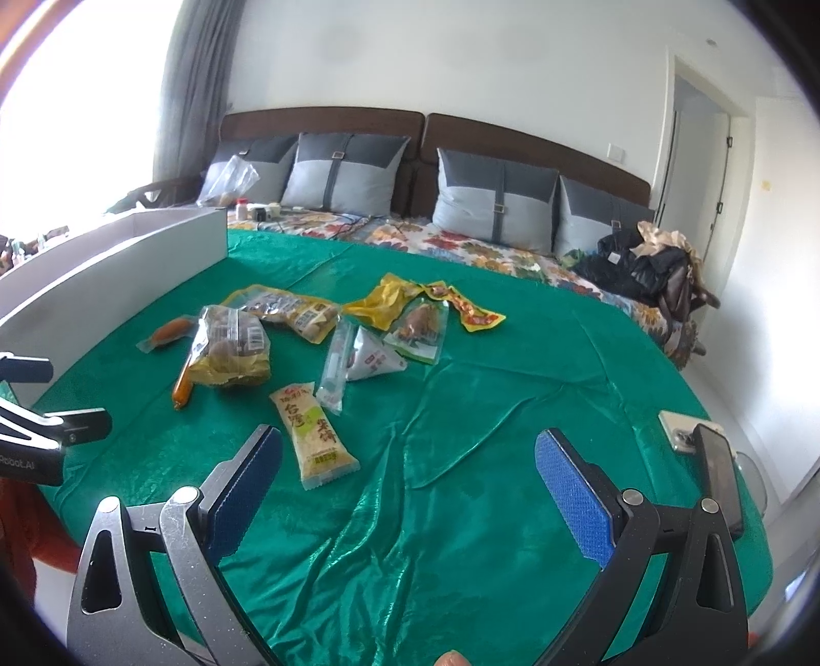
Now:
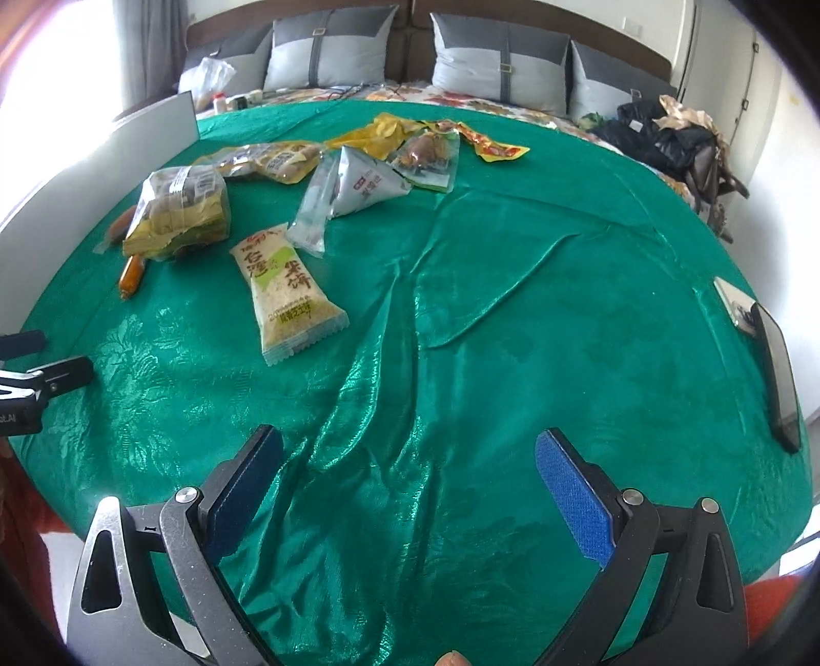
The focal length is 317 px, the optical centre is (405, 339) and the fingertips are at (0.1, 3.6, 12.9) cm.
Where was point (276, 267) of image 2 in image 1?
[310, 422]
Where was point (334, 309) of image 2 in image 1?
[351, 458]
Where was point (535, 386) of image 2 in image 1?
[481, 515]
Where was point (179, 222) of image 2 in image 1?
[234, 367]
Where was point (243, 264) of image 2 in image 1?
[283, 413]
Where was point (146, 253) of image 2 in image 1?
[202, 382]
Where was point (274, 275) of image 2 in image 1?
[310, 429]
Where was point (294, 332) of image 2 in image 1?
[324, 470]
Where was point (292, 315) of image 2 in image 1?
[323, 459]
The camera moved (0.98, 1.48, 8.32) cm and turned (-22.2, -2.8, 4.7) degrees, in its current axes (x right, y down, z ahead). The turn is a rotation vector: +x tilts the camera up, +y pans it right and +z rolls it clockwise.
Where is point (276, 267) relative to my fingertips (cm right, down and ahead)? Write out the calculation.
Match in image 1: (310, 422)
Lens distortion: too large to triangulate
Depth ≈ 15.5 cm
Right of the camera ≈ -6.8 cm
Down from the camera ≈ -3.8 cm
From the fingertips = (right, down, depth) − fingertips = (-6.8, -3.8, 15.5) − (0.1, 3.6, 12.9) = (-6.9, -7.4, 2.6) cm
Between the fingers? no
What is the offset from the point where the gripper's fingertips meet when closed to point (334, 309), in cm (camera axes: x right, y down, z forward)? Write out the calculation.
Match in image 1: (351, 458)
Lens distortion: small
Corrected for the turn = (351, 458) rotated by (22.2, 2.8, -4.7) degrees = (374, 333)
Disparity in x = 374 − 334 = 40 px
Pixels from centre = 374 − 405 = -31 px
Depth = (focal length × move right − pixels from centre × move ahead) / disparity = (317 × 0.98 − (-31) × 8.32) / 40 = (310.66 − (-257.92)) / 40 = 568.58 / 40 = 14.2 cm
Right of the camera = (x − centre x) × depth / focal length = (334 − 405) × 14.2 / 317 = -3.2 cm
Down from the camera = (y − centre y) × depth / focal length = (309 − 339) × 14.2 / 317 = -1.3 cm
From the fingertips = (right, down, depth) − fingertips = (-3.2, -1.3, 14.2) − (0.1, 3.6, 12.9) = (-3.3, -4.9, 1.3) cm
Between the fingers? no
